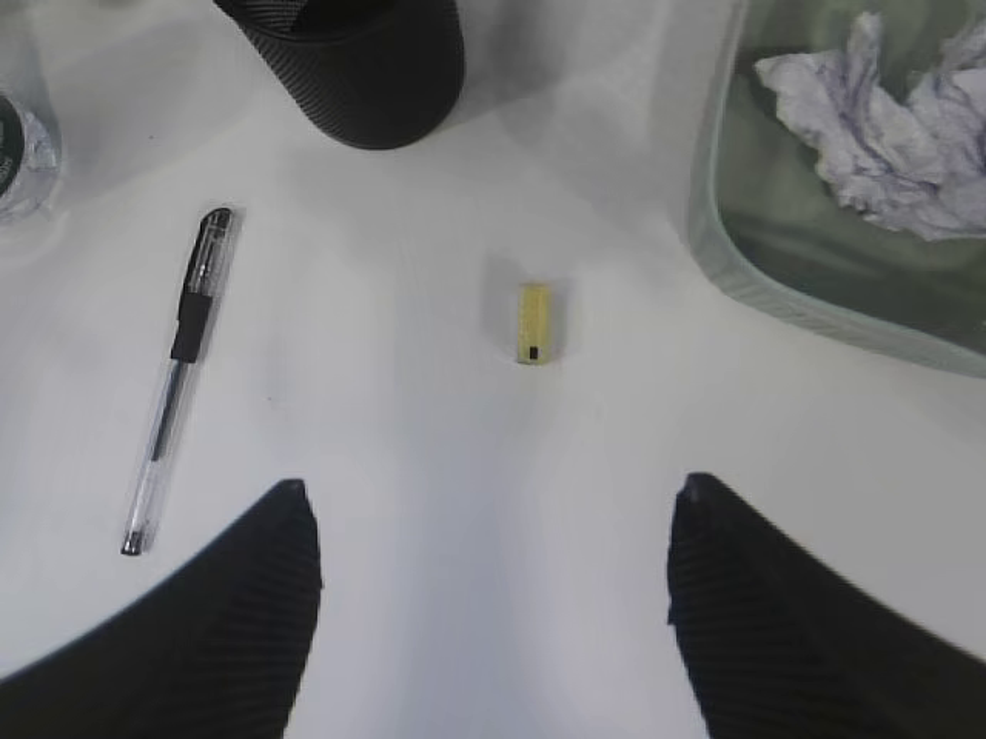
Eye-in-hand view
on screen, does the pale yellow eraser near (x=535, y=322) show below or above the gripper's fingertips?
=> Above.
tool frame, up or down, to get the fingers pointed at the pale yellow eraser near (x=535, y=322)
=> down
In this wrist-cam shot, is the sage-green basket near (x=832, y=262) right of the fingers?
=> Yes.
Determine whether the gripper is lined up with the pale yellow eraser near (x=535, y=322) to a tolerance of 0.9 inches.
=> No.
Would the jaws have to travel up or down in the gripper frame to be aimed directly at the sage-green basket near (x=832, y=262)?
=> down
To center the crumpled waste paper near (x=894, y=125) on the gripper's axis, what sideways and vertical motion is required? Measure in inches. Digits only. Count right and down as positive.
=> (6.2, -1.1)
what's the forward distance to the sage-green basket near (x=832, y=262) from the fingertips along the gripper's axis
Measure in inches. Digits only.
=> 7.9
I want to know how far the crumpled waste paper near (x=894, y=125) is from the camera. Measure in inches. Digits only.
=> 11.4
